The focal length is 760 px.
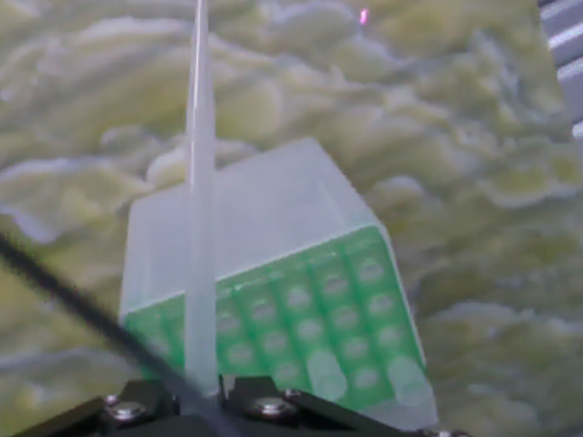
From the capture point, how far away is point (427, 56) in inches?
17.42

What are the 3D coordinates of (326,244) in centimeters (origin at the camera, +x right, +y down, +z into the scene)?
(1.5, 1.1, 33.9)

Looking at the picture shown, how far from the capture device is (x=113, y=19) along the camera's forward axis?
1.308 feet

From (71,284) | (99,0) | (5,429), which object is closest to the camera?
(99,0)

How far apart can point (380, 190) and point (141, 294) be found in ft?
0.605

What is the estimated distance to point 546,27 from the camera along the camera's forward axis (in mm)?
452

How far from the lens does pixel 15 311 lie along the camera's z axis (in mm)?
465

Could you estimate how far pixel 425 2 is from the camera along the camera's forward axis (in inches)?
16.85

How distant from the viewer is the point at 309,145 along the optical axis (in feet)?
1.462

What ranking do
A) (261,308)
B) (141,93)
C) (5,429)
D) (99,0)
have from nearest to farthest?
(261,308), (99,0), (141,93), (5,429)

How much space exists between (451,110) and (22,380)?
320mm

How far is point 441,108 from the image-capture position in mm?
459

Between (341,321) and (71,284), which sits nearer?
(341,321)

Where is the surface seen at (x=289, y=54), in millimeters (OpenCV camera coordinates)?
(-1, -92, 426)

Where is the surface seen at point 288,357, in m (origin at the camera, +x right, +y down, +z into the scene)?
(-0.002, 0.063, 0.350)

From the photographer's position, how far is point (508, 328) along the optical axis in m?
0.538

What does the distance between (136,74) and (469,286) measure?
0.259 metres

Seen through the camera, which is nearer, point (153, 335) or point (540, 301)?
point (153, 335)

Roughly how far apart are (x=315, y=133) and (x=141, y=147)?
102 mm

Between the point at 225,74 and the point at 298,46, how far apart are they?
0.143 feet

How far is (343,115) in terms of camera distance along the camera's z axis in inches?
17.66

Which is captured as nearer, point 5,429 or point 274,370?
point 274,370

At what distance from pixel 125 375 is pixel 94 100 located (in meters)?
0.190
